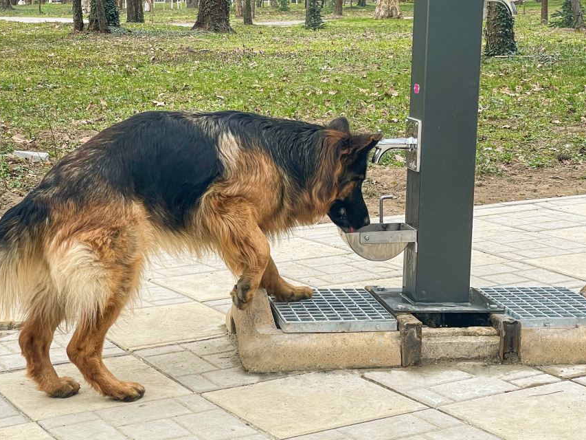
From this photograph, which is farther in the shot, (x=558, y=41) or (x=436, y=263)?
(x=558, y=41)

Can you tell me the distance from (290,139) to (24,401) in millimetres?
1983

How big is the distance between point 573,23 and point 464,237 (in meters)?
29.3

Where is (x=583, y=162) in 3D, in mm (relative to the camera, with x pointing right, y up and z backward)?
(3840, 758, -10201)

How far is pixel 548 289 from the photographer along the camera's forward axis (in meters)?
5.21

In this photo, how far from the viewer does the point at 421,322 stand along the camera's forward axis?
438 cm

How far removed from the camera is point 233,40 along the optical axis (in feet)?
84.1

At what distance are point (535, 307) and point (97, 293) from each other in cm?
264

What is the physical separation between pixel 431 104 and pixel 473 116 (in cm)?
26

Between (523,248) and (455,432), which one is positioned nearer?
(455,432)

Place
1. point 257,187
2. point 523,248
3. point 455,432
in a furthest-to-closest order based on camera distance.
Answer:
point 523,248, point 257,187, point 455,432

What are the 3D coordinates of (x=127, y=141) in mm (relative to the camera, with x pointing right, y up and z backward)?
(-868, 409, -4064)

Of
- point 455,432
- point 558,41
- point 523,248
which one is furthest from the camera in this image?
point 558,41

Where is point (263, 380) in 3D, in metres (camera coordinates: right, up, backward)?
(-0.16, -0.87, -4.18)

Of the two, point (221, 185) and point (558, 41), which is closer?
point (221, 185)

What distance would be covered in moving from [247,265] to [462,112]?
4.94 ft

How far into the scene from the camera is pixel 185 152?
410 centimetres

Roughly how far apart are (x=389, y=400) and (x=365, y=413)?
206 mm

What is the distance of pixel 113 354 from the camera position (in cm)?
461

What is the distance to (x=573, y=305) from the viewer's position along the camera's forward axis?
4785mm

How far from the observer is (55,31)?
3041 cm

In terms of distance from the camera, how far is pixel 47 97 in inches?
518

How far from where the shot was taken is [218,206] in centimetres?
408
